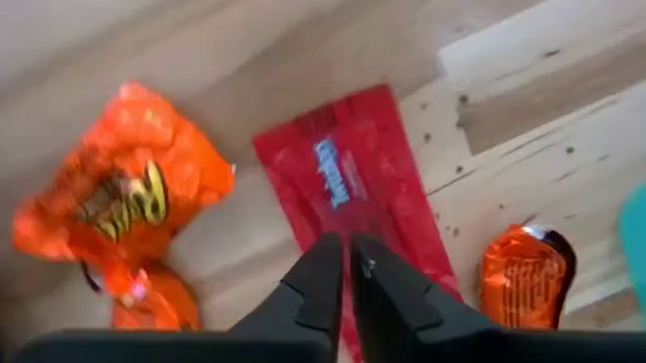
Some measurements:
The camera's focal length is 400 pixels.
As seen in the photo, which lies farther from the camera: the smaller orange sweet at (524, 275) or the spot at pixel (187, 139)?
the smaller orange sweet at (524, 275)

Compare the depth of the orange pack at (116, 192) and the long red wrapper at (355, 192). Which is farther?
the long red wrapper

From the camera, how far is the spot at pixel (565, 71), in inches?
6.2 inches

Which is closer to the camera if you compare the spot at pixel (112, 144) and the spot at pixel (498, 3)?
the spot at pixel (112, 144)

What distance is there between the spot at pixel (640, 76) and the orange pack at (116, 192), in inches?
7.9 inches

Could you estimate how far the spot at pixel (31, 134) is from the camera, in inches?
5.7 inches

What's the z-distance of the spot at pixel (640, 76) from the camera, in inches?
6.3 inches

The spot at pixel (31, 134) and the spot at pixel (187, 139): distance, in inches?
2.5 inches

